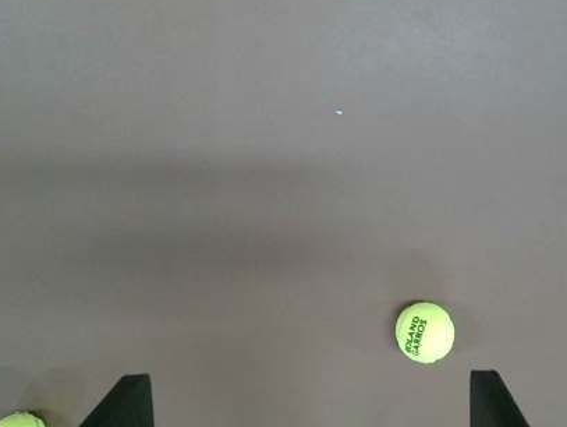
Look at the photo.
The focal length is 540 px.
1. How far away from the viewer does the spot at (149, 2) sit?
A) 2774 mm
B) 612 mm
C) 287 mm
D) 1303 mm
B)
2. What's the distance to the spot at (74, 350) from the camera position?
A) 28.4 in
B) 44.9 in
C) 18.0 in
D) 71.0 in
A)
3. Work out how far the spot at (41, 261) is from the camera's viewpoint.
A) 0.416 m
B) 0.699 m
B)
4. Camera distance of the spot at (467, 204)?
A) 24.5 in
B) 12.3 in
A)
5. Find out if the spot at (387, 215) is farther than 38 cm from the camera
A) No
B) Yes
B)
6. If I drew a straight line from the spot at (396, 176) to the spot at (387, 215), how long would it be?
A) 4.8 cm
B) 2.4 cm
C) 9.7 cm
A)
